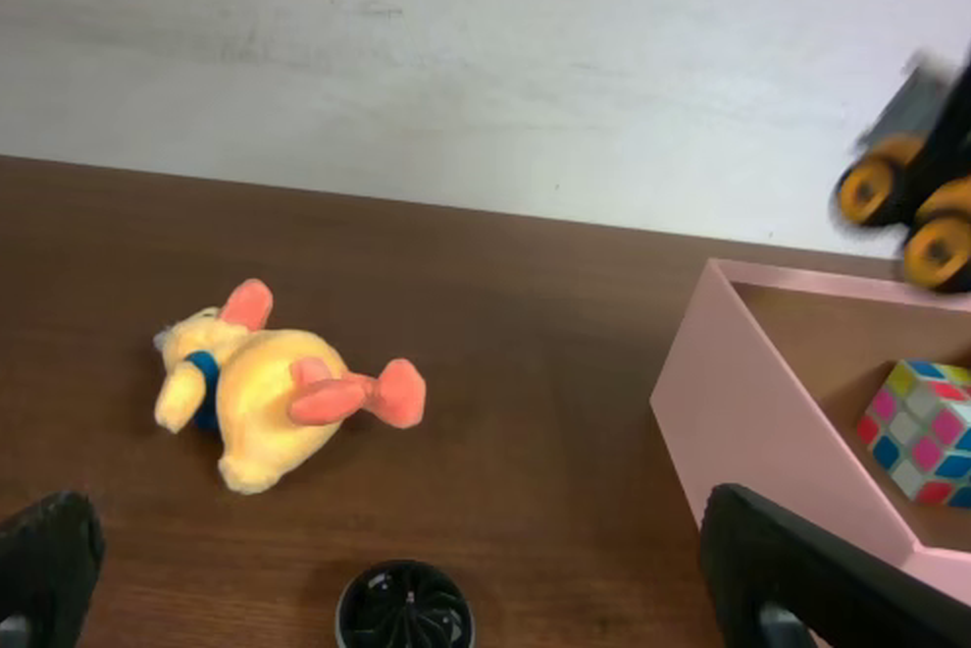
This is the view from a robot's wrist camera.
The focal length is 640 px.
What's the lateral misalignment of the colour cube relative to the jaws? About 284mm to the right.
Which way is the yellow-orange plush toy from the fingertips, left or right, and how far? 61mm to the left, approximately.
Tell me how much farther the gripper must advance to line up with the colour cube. About 196mm.
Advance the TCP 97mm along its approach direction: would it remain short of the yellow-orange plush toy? Yes.
